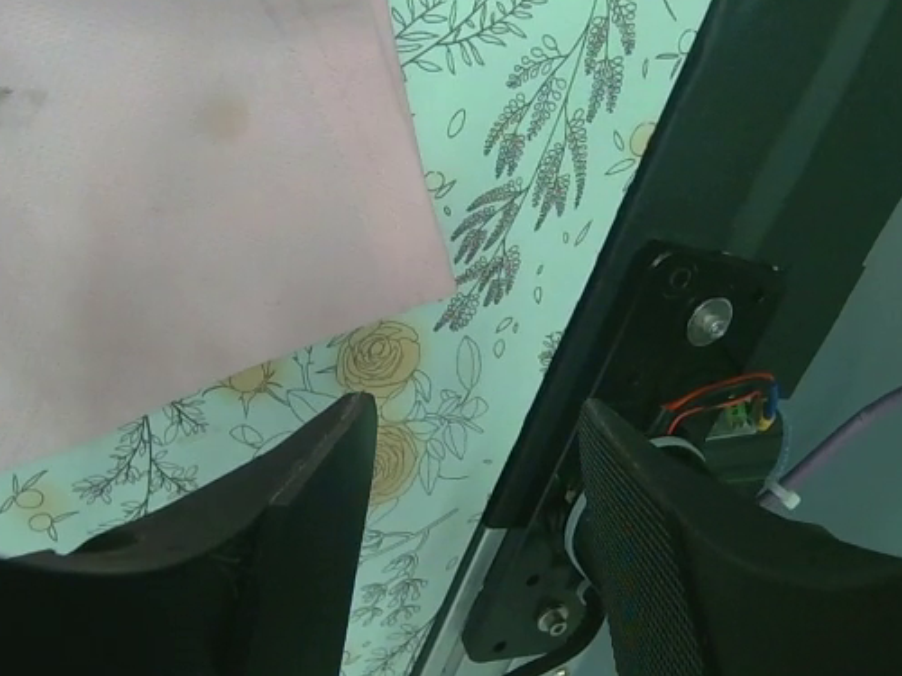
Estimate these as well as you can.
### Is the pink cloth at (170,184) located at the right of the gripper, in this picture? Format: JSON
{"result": false}

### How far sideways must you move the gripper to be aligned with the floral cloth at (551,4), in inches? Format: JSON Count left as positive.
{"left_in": -0.8}

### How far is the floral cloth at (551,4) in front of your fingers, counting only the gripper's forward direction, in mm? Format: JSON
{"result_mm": 97}

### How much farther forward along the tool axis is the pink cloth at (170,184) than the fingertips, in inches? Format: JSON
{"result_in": 1.9}

